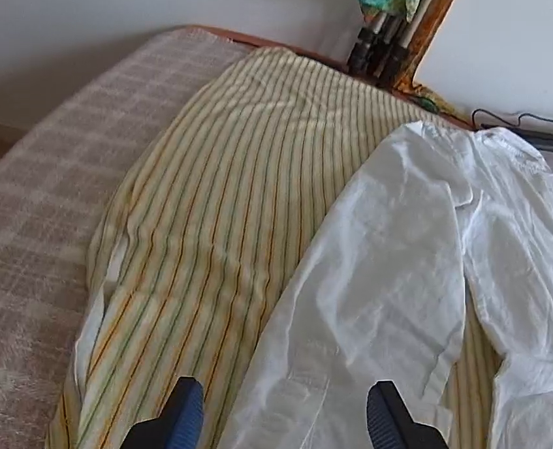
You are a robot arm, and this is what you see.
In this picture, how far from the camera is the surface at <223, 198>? 0.261 metres
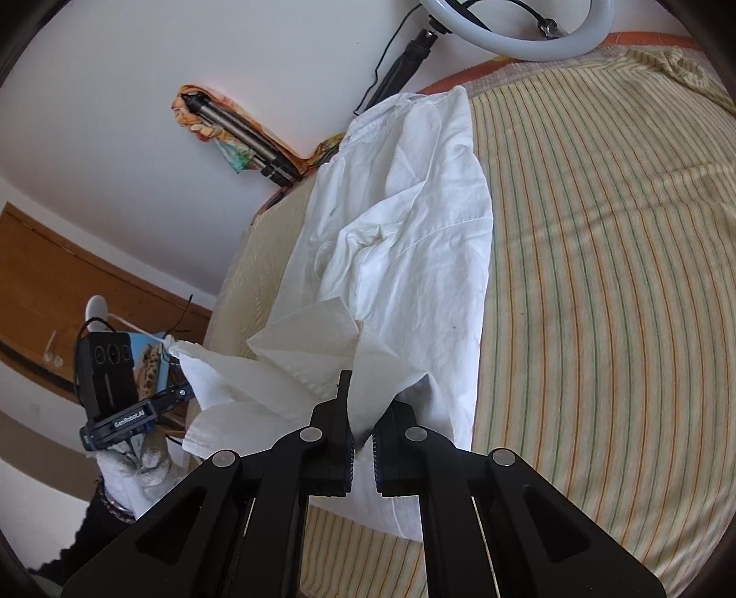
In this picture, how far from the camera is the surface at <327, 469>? 0.069 metres
